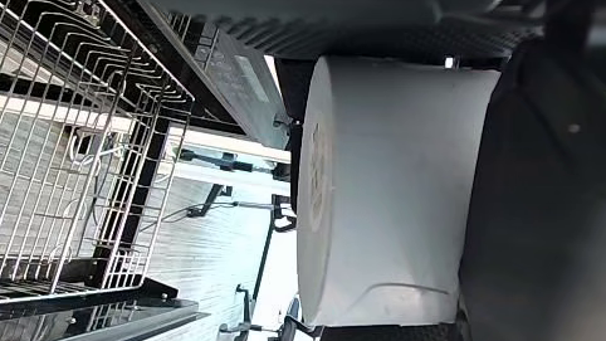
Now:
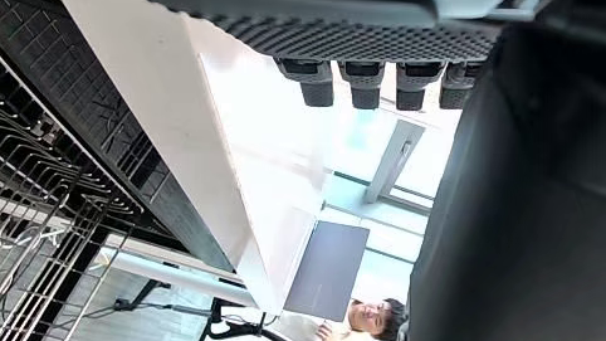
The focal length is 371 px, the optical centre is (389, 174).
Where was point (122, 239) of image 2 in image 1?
[182, 131]
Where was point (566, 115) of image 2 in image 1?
on the gripper
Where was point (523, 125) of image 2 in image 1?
on the gripper
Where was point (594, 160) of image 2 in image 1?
on the gripper
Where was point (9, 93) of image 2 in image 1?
out of view
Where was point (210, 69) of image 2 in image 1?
out of view
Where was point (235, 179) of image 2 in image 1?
out of view
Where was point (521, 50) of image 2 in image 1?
on the gripper
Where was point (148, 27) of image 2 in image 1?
out of view
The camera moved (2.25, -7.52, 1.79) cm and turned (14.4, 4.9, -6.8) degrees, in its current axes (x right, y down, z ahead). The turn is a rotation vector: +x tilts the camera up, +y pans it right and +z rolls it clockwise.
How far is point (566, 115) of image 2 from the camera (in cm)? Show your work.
Match in image 1: it moves with the camera, so can't triangulate
Depth ≈ 4.7 cm
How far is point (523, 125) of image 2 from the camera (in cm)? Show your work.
Match in image 1: it moves with the camera, so can't triangulate
Depth ≈ 5.0 cm
